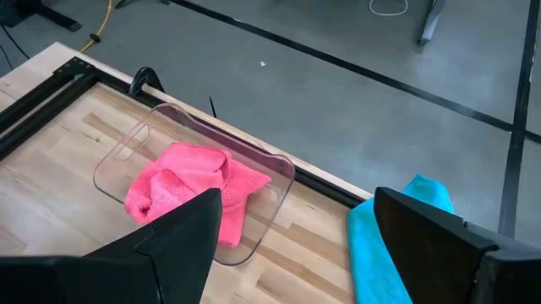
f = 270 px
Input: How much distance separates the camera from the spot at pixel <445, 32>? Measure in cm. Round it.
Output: The camera is 210 centimeters from the spot at pixel <445, 32>.
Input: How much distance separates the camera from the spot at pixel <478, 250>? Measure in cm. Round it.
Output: The camera is 6 centimeters from the spot at pixel <478, 250>.
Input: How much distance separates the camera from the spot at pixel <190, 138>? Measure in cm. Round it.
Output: The camera is 54 centimeters from the spot at pixel <190, 138>.
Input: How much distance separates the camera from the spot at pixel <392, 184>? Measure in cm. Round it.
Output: The camera is 145 centimeters from the spot at pixel <392, 184>.
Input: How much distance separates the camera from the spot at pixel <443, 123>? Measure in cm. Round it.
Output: The camera is 166 centimeters from the spot at pixel <443, 123>.
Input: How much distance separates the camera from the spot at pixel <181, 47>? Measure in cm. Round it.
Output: The camera is 197 centimeters from the spot at pixel <181, 47>.
